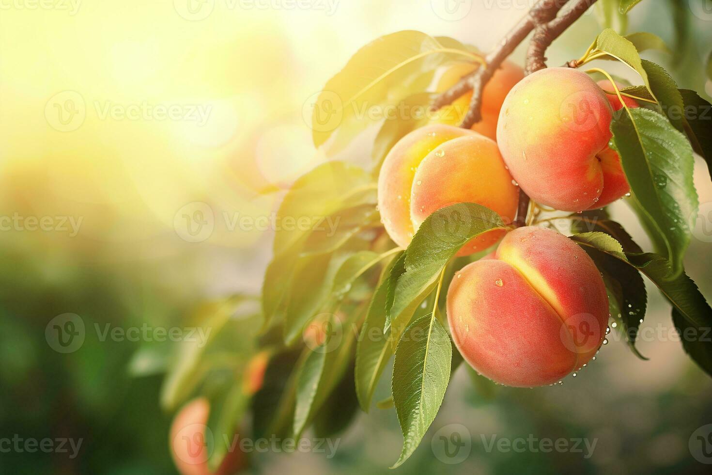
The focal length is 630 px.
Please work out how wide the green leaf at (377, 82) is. about 0.036 m
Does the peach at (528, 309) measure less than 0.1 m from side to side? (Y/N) Y
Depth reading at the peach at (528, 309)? about 0.259 m
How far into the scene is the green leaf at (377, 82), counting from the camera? about 0.369 m
